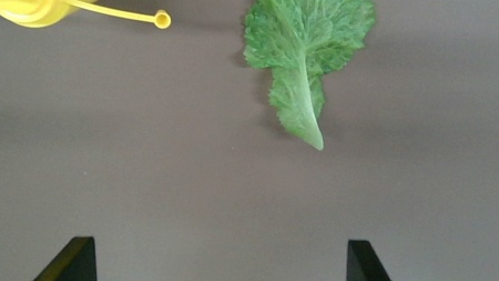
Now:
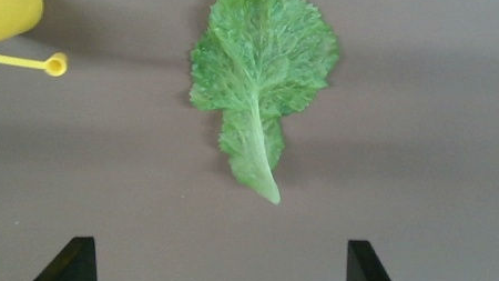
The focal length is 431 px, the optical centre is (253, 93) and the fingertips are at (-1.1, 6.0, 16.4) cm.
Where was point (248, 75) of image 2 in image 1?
[297, 36]
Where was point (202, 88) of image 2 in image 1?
[254, 49]
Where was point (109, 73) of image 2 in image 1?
[171, 36]
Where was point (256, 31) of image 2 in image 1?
out of view
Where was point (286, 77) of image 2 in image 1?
[330, 37]
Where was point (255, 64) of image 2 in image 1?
[303, 27]
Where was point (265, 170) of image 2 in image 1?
[311, 120]
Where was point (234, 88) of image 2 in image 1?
[283, 48]
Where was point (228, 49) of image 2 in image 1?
[281, 13]
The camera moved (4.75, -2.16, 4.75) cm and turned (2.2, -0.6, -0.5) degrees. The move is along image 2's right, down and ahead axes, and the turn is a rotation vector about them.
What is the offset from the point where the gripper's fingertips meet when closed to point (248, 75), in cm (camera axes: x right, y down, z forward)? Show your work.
Same point in image 1: (297, 36)
Lens distortion: small
Without the rotation = (297, 36) rotated by (-2.2, 0.6, 0.5) degrees = (302, 53)
Shift in x = 302 - 248 = 54 px
Pixels from centre = 302 - 253 = 49 px
Depth = (focal length * move right - pixels from centre * move ahead) / shift = (431 * 4.75 - 49 * 4.75) / 54 = (2047.25 - 232.75) / 54 = 1814.5 / 54 = 33.6 cm
Right of the camera = (x - centre x) * depth / focal length = (248 - 253) * 33.6 / 431 = -0.4 cm
Down from the camera = (y - centre y) * depth / focal length = (75 - 93) * 33.6 / 431 = -1.4 cm
Offset = (right, down, depth) - fingertips = (-0.4, -1.4, 33.6) - (-1.1, 6.0, 16.4) = (0.7, -7.4, 17.2) cm
Between the fingers? no
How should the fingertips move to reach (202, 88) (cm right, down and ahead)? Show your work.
Same point in image 1: (254, 49)
Lens distortion: small
Without the rotation = (254, 49) rotated by (-2.2, 0.6, 0.5) degrees = (259, 66)
Shift in x = 259 - 202 = 57 px
Pixels from centre = 259 - 253 = 6 px
Depth = (focal length * move right - pixels from centre * move ahead) / shift = (431 * 4.75 - 6 * 4.75) / 57 = (2047.25 - 28.5) / 57 = 2018.75 / 57 = 35.4 cm
Right of the camera = (x - centre x) * depth / focal length = (202 - 253) * 35.4 / 431 = -4.2 cm
Down from the camera = (y - centre y) * depth / focal length = (88 - 93) * 35.4 / 431 = -0.4 cm
Offset = (right, down, depth) - fingertips = (-4.2, -0.4, 35.4) - (-1.1, 6.0, 16.4) = (-3.1, -6.4, 19.0) cm
Between the fingers? no
